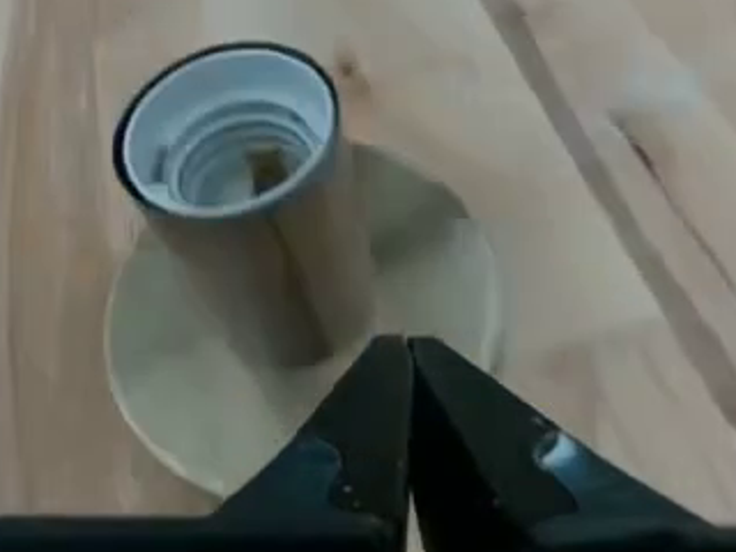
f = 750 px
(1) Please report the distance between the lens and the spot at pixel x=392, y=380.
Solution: approximately 89 millimeters
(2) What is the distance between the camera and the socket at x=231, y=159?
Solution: approximately 127 millimeters
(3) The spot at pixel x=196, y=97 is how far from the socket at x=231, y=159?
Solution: approximately 12 millimeters
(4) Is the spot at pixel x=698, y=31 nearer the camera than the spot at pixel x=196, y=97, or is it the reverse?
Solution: the spot at pixel x=196, y=97
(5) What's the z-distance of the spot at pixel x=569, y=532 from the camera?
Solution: approximately 58 millimeters
